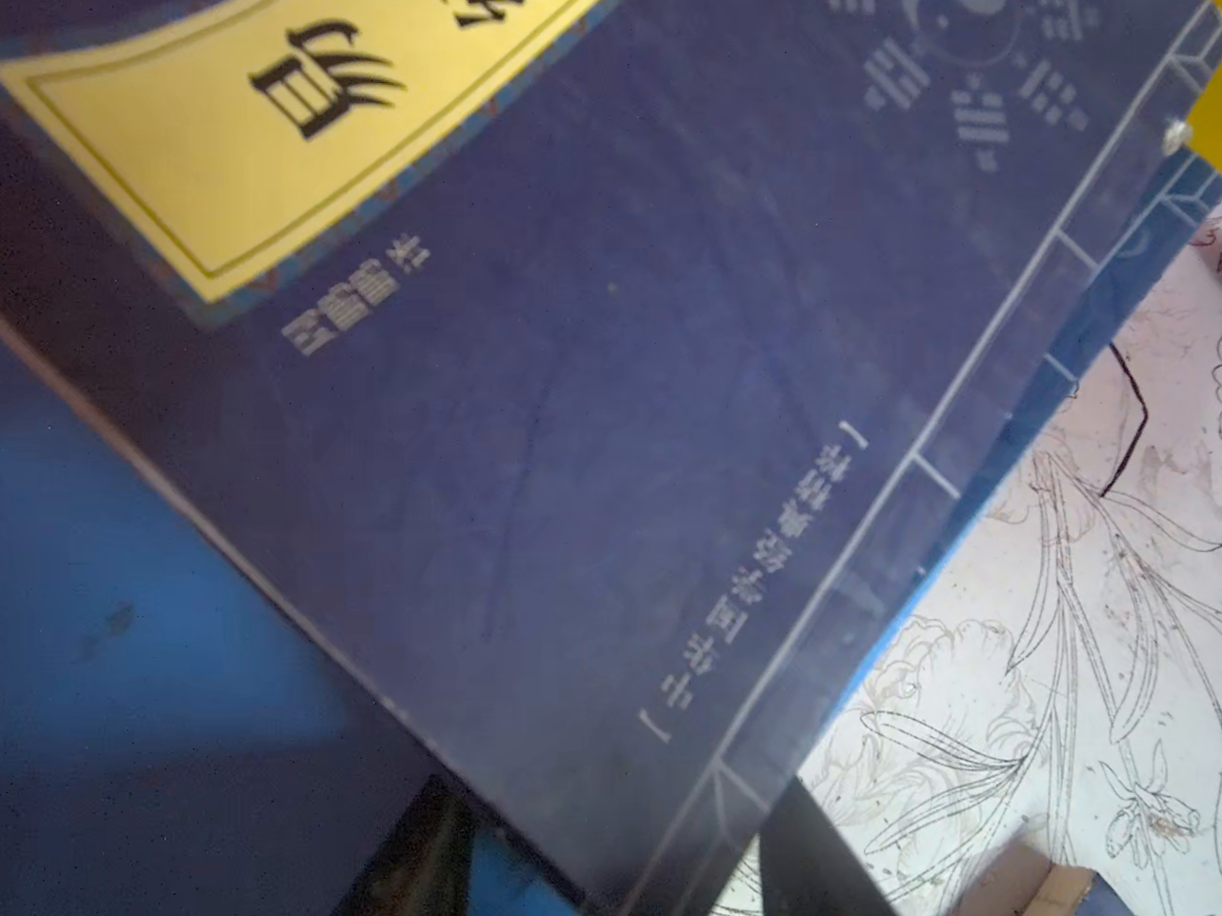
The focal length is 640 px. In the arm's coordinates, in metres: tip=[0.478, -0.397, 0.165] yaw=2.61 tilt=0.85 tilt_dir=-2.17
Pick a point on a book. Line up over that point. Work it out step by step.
Book: at (556, 248)
Where the gripper would land: (607, 810)
Gap right in the picture ≈ -0.009 m
Gap up in the picture ≈ 0.065 m
Picture right, in the arm's axes = (cos(yaw), sin(yaw)) = (cos(2.61), sin(2.61)) = (-0.862, 0.507)
Picture up, in the arm's axes = (-sin(yaw), cos(yaw)) = (-0.507, -0.862)
Move = gap right × picture right + gap up × picture up = -0.009 × (-0.862, 0.507) + 0.065 × (-0.507, -0.862) = (-0.025, -0.061) m
Goal = tip + move = (0.478, -0.397) + (-0.025, -0.061) = (0.453, -0.458) m
Length of the move = √((-0.025)² + (-0.061)²) = 0.066 m
Lined up before the move (within 0.02 m)? 0.066 ≥ 0.02, so no
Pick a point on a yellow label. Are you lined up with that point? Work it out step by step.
Yellow label: at (239, 122)
Where the gripper would land: (607, 810)
Gap right in the picture ≈ -0.047 m
Gap up in the picture ≈ 0.074 m
Picture right, in the arm's axes = (cos(yaw), sin(yaw)) = (cos(2.61), sin(2.61)) = (-0.862, 0.507)
Picture up, in the arm's axes = (-sin(yaw), cos(yaw)) = (-0.507, -0.862)
Move = gap right × picture right + gap up × picture up = -0.047 × (-0.862, 0.507) + 0.074 × (-0.507, -0.862) = (0.003, -0.088) m
Goal = tip + move = (0.478, -0.397) + (0.003, -0.088) = (0.481, -0.485) m
Length of the move = √(0.003² + (-0.088)²) = 0.088 m
Lined up (within 0.02 m)? 0.088 ≥ 0.02, so no
